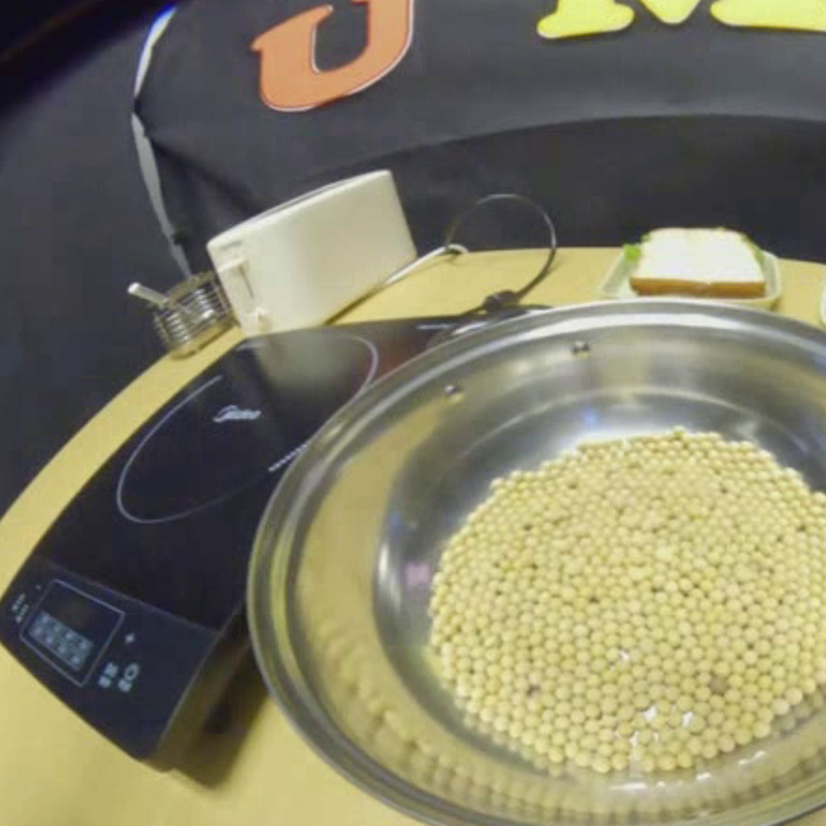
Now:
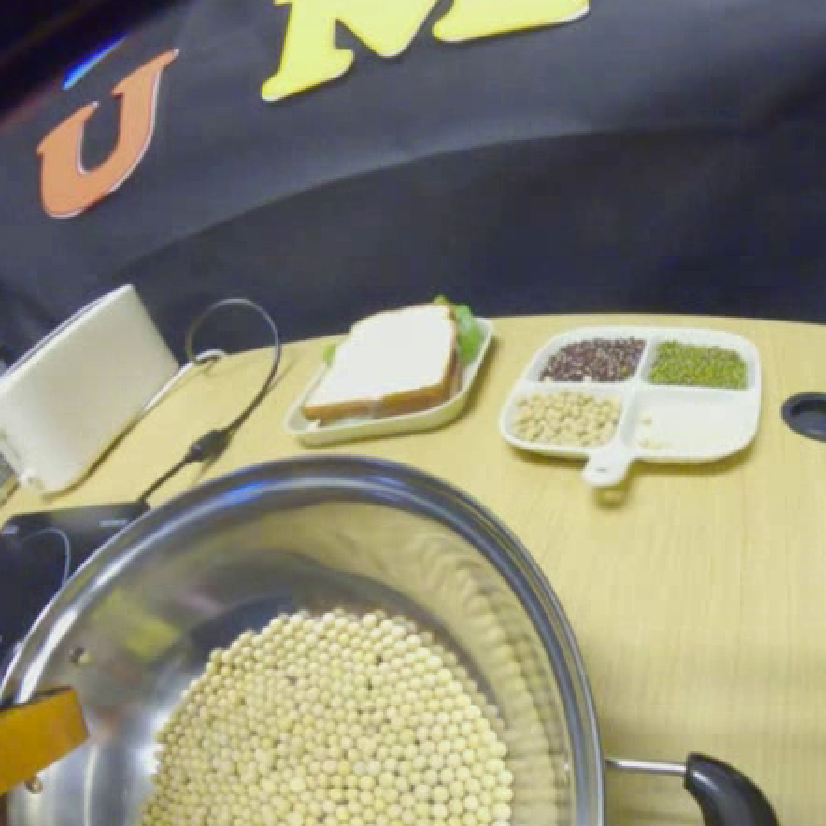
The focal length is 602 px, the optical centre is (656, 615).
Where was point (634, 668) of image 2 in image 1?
out of view
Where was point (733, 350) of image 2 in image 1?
out of view
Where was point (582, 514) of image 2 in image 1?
out of view
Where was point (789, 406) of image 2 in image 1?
out of view
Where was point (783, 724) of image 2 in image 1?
out of view
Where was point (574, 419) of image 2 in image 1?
out of view
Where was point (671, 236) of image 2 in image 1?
out of view
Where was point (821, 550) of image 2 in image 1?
out of view
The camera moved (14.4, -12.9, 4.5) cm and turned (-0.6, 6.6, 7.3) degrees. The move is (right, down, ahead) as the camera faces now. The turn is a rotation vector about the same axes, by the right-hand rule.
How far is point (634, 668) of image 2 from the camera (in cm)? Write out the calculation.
Match in image 1: out of view, so can't triangulate
Estimated depth ≈ 27.3 cm
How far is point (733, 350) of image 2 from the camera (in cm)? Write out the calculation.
Match in image 1: out of view, so can't triangulate
Estimated depth ≈ 40.2 cm
